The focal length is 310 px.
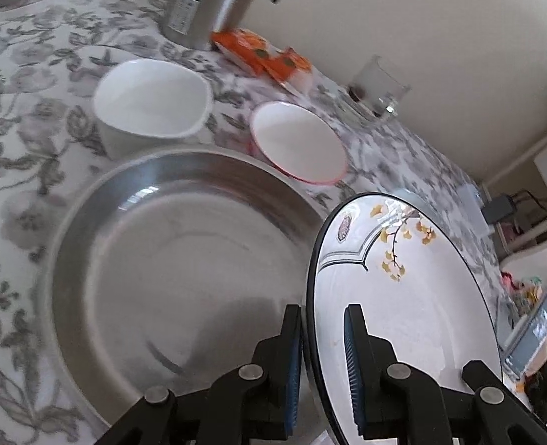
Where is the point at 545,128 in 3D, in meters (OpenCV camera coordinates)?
(0.653, -0.248, 0.501)

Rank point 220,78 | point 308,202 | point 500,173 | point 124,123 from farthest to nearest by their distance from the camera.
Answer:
point 500,173 → point 220,78 → point 124,123 → point 308,202

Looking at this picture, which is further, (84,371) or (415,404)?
(84,371)

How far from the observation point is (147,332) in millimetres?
188

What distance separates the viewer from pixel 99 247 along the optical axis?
193 mm

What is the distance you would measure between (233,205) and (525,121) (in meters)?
0.709

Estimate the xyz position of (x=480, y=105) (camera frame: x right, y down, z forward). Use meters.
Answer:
(0.448, -0.270, 0.530)

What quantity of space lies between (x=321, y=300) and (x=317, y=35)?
0.545 meters

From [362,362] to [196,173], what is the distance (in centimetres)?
20.0

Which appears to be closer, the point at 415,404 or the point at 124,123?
the point at 415,404

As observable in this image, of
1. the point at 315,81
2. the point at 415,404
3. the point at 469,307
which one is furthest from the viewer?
the point at 315,81

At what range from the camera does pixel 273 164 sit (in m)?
0.270

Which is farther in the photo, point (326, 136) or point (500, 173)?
point (500, 173)

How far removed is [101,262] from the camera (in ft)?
0.629

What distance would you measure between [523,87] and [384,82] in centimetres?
38.9

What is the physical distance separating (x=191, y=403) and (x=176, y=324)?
13.6 cm

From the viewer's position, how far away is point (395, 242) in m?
0.192

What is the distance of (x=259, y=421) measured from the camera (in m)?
0.065

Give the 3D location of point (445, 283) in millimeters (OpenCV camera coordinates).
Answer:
(126, 45, 198)

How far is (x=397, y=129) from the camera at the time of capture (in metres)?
0.564

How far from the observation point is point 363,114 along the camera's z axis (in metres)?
0.463

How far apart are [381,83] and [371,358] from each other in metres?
0.433

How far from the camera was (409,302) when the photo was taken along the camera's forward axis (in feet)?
0.607
